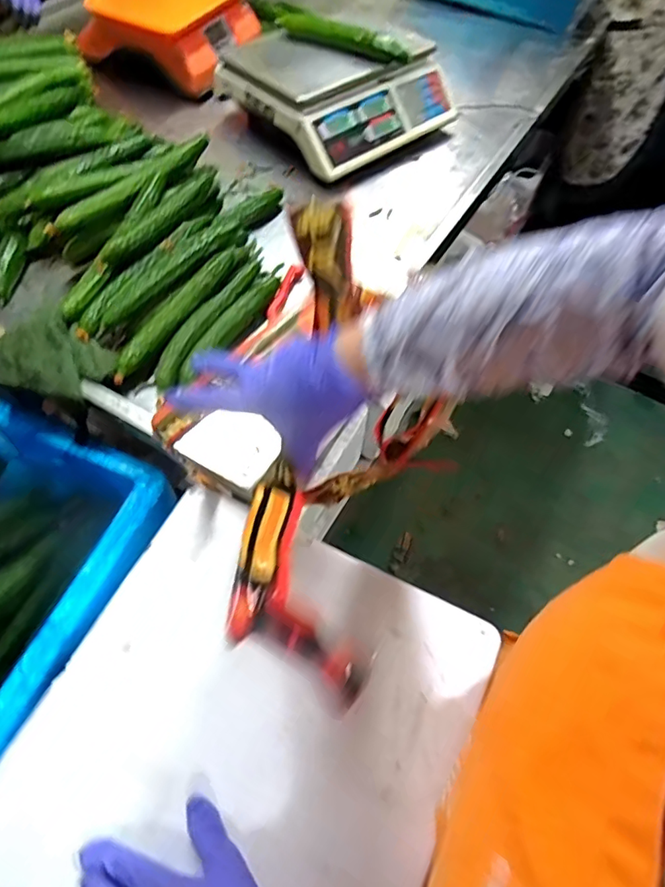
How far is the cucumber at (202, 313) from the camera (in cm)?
69.8
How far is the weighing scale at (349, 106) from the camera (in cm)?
94.1
